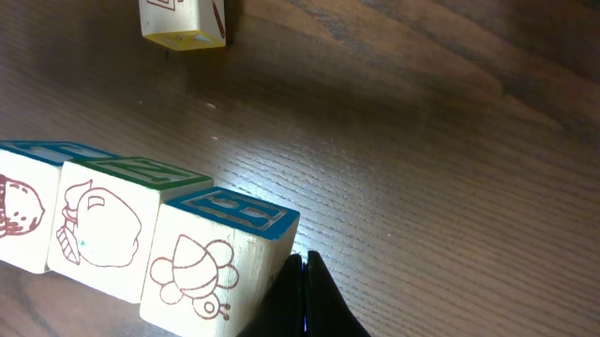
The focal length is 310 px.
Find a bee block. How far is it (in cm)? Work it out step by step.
Location: (226, 233)
Edges: (152, 246), (269, 282)
Span in the image = √((269 - 152)² + (282 - 246)²) = 122 px
Actual span ≈ 3.2 cm
Depth = focal length · actual span / span in the image = 310 · 3.2 / 122 = 8.1 cm
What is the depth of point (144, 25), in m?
0.133
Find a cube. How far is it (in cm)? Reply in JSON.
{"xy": [182, 22], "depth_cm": 12.8}
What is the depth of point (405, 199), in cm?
15.2
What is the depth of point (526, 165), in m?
0.140
